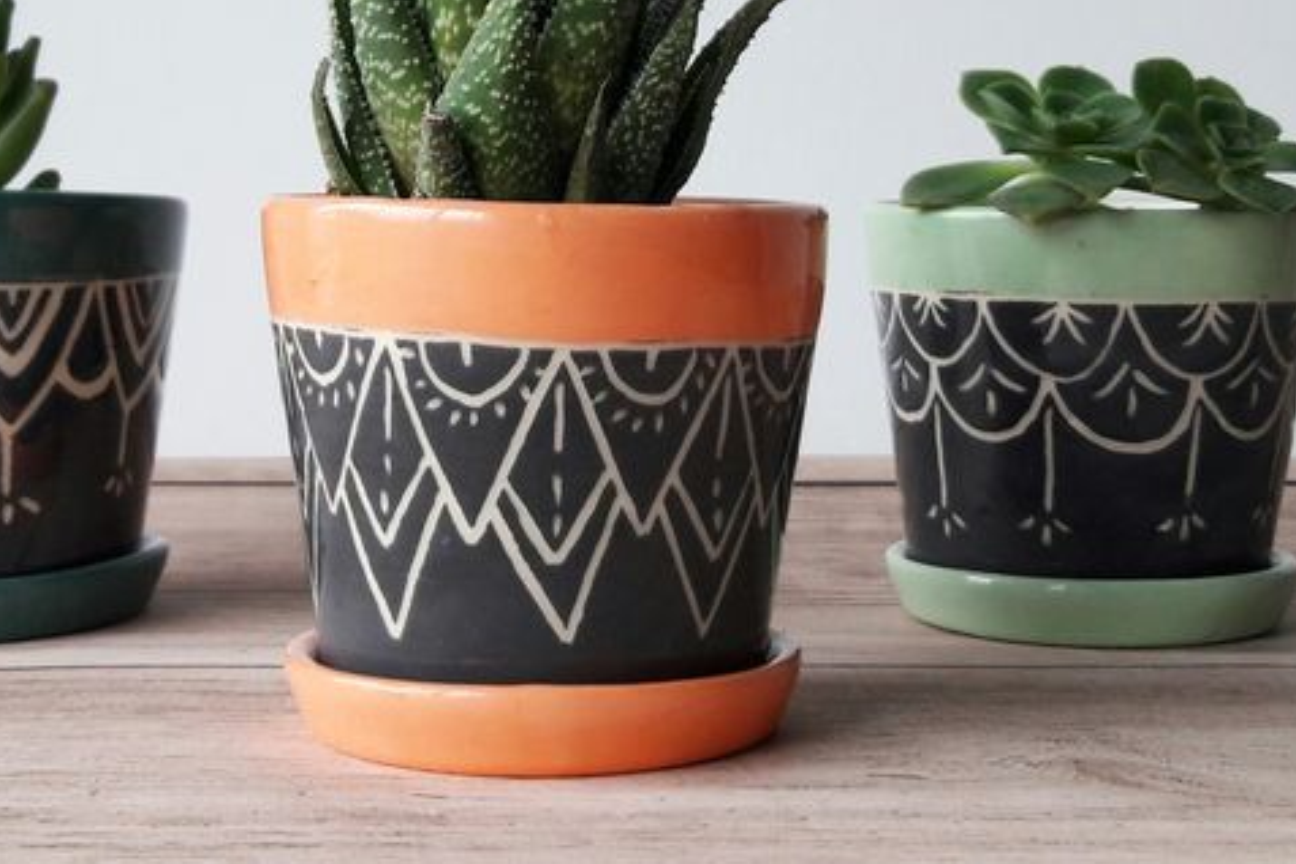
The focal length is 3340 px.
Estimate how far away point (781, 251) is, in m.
0.573
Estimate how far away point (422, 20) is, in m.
0.581
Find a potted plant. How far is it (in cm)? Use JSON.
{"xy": [533, 305], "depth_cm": 55.7}
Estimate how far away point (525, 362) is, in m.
0.559
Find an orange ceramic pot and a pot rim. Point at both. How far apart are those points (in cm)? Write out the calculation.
Orange ceramic pot: at (544, 430), depth ≈ 55.9 cm
Pot rim: at (550, 270), depth ≈ 55.6 cm
Offset in the image plane ≈ 2.7 cm
Depth offset = 55.9 − 55.6 = 0.3 cm
Total distance = √(offset in the image plane² + depth offset²) = √(2.7² + 0.3²) = 2.7 cm
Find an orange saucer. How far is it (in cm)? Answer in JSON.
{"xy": [539, 715], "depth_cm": 55.6}
